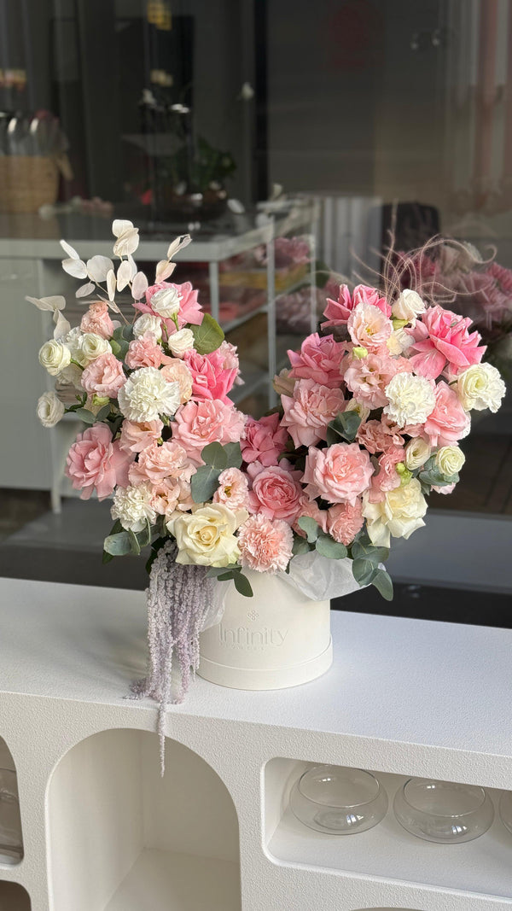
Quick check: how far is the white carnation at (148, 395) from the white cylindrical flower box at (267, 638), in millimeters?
about 394 mm
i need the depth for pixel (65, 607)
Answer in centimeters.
about 254.7 cm
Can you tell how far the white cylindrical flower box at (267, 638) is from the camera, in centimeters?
about 222.1 cm
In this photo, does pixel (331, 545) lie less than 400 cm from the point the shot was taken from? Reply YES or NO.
YES
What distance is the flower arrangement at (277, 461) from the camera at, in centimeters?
about 218.0 cm
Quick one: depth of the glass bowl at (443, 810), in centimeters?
about 228.9 cm
